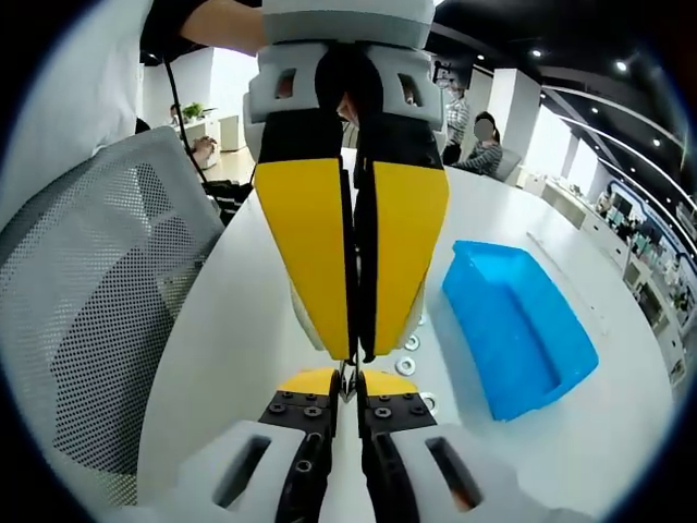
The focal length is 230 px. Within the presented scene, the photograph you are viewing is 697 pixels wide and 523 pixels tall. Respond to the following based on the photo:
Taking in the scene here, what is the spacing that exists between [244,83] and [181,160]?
4.526 metres

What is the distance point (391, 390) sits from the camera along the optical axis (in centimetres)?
8.7

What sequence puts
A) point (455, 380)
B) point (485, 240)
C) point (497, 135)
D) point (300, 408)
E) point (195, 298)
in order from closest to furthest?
point (300, 408) < point (455, 380) < point (195, 298) < point (485, 240) < point (497, 135)

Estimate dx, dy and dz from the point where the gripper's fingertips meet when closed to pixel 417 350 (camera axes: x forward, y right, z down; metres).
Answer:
(0.042, 0.049, 0.004)

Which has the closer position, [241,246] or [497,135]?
[241,246]

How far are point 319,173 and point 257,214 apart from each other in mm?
278

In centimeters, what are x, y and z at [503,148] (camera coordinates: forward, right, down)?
(167.6, 152.0, -115.8)

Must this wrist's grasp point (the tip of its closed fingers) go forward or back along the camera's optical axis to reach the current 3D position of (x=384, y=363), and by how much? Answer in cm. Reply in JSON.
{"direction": "forward", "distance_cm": 3.1}

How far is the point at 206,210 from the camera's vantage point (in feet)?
0.779

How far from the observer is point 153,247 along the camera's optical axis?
17.5cm

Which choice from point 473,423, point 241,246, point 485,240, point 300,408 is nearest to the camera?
point 300,408

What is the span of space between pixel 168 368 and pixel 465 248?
276mm

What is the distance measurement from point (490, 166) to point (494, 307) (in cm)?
220.4

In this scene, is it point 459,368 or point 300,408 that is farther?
point 459,368

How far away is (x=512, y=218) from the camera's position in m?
0.448

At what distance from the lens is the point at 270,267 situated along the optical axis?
21.8 cm

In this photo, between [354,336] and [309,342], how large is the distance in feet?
0.398

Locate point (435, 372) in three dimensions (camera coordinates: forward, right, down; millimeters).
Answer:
(153, 65, 80)

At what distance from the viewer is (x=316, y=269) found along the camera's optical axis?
0.047 m

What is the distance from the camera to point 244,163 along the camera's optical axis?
9.005ft

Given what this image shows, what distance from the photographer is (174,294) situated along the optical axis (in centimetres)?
18.7

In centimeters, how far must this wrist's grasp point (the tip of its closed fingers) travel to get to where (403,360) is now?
5.0

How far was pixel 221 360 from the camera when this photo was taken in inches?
5.38

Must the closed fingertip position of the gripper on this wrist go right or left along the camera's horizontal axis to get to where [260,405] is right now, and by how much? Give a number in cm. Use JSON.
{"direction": "left", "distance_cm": 6.0}

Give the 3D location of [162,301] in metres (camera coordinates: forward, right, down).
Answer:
(0.171, -0.185, 0.035)

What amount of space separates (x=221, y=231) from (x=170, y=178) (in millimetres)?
100

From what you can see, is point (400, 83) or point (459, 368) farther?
point (459, 368)
